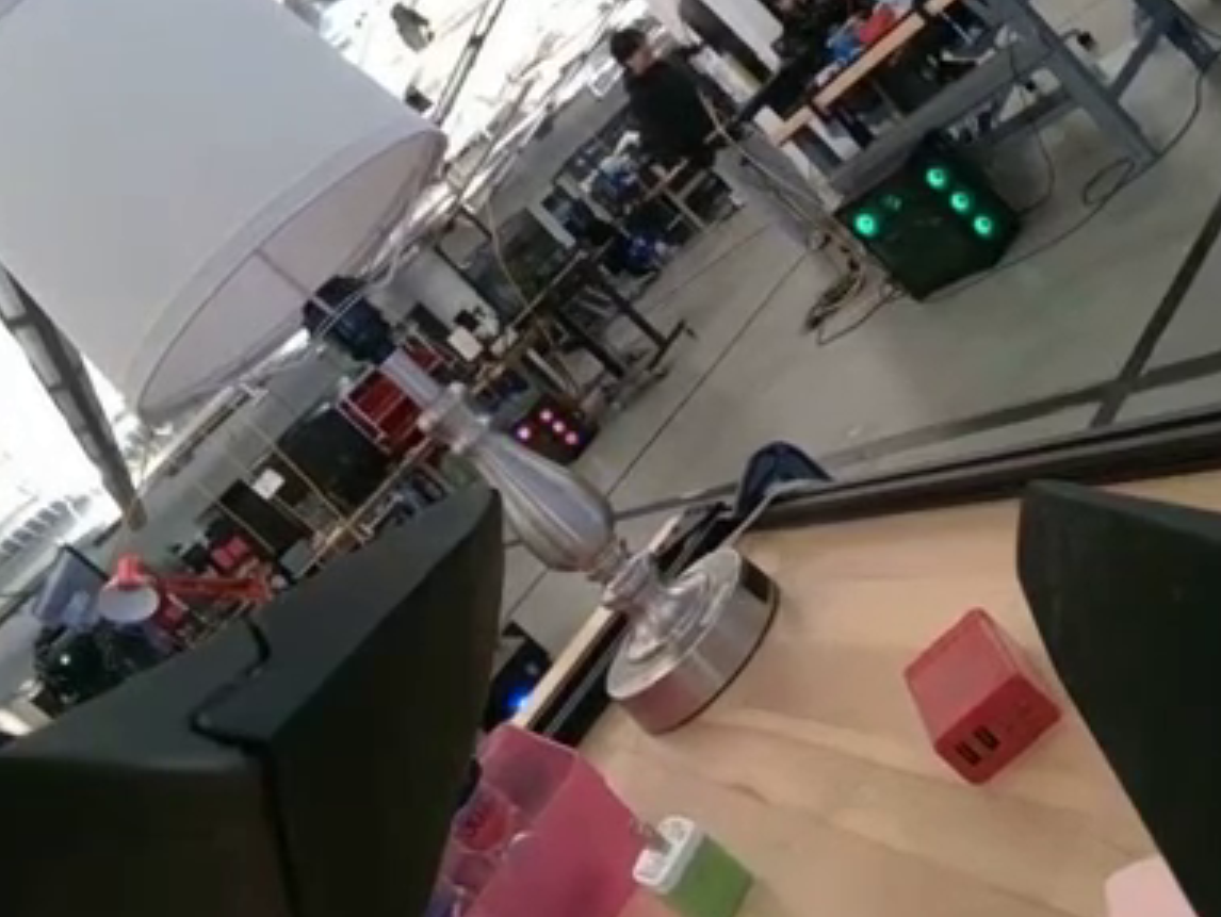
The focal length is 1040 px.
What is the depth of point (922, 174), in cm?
337.7
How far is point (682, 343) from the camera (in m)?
5.35
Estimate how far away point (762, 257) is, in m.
5.29
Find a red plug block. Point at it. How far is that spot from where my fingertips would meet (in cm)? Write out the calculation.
Where the fingertips would meet: at (781, 533), depth ~ 10.9 cm
Red plug block: at (989, 710), depth ~ 39.3 cm
Forward = object depth - fingertip depth = 39.3 - 10.9 = 28.4 cm
Right of the fingertips ~ 10.7 cm
Down from the fingertips ~ 11.6 cm
Straight-line distance = sqrt(forward**2 + right**2 + down**2) = sqrt(28.4**2 + 10.7**2 + 11.6**2) = 32.5 cm
